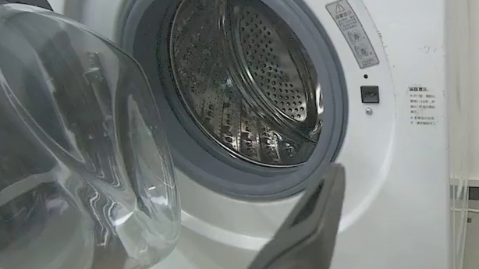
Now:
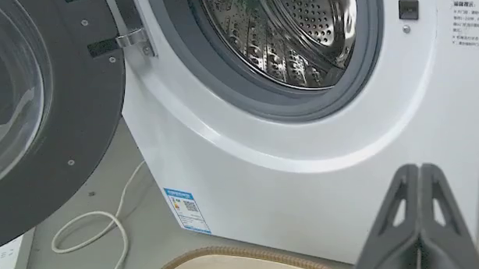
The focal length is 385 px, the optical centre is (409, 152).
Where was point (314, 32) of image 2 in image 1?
[288, 109]
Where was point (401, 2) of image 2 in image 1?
[362, 88]
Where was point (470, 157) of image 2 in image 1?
[435, 229]
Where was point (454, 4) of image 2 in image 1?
[409, 89]
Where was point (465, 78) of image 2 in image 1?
[425, 154]
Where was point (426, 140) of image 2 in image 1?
[393, 214]
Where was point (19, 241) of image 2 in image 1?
out of view
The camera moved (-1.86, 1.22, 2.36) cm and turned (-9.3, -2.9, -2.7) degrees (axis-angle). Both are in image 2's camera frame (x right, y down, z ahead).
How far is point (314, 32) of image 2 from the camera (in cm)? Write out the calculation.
Match in image 1: (288, 109)
Lens distortion: small
Corrected for the turn = (288, 109) rotated by (9.3, 2.9, 2.7) degrees = (309, 40)
Shift in y = 40 - 32 = 8 px, too small to triangulate
Depth ≈ 75.4 cm
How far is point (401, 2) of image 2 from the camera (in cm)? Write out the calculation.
Match in image 1: (362, 88)
Lens distortion: small
Corrected for the turn = (362, 88) rotated by (9.3, 2.9, 2.7) degrees = (385, 20)
Shift in y = 20 - 2 = 18 px
Pixels from centre = 20 - 152 = -132 px
Depth = (focal length · move down - pixels from centre · move ahead) / shift = (385 · 1.22 - (-132) · 2.36) / 18 = (469.7 - (-311.52)) / 18 = 781.22 / 18 = 43.4 cm
